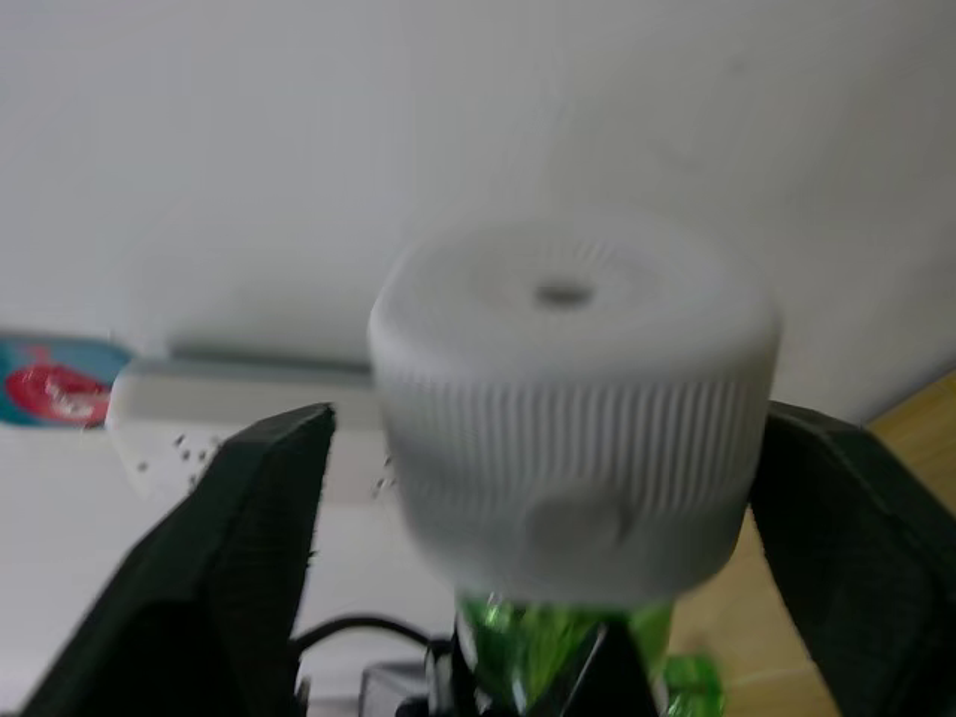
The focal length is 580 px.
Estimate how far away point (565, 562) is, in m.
0.075
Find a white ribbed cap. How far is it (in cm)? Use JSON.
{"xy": [575, 365], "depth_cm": 6.3}
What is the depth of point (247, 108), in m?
0.162
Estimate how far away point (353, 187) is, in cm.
18.4
